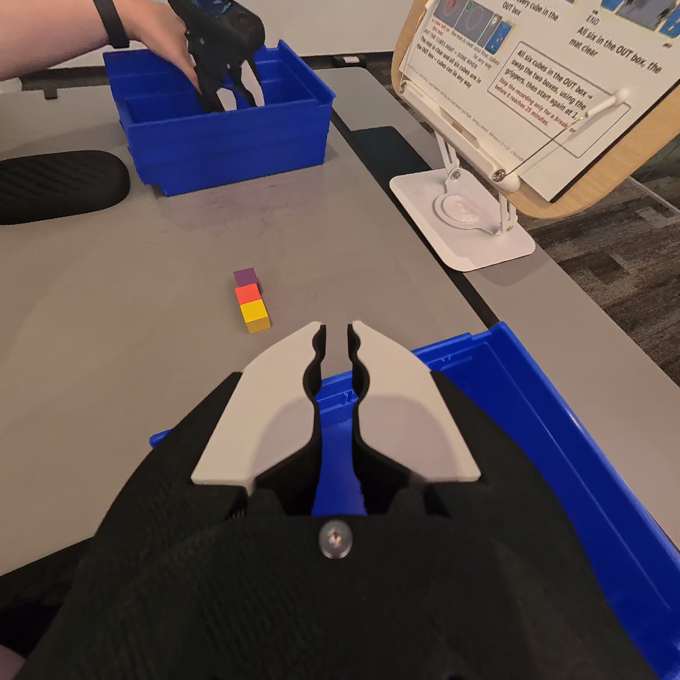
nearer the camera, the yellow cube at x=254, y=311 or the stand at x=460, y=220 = yellow cube
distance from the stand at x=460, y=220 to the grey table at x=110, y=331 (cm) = 49.7
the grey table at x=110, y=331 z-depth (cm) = 32.0
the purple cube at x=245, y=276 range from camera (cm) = 34.3
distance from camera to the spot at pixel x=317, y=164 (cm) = 49.9
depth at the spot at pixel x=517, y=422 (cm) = 25.2
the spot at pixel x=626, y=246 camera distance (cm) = 160.7
